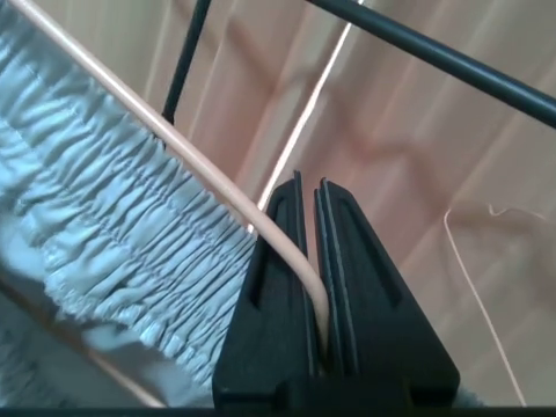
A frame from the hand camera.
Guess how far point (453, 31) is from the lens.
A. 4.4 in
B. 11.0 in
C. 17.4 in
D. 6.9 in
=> C
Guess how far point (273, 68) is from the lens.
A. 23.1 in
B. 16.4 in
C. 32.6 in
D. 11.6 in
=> A
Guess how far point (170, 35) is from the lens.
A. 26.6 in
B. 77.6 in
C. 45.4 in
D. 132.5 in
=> A
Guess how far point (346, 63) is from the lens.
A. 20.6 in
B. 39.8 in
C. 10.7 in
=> A
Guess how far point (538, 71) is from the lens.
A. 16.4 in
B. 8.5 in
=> A
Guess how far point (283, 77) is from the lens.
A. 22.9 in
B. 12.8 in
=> A
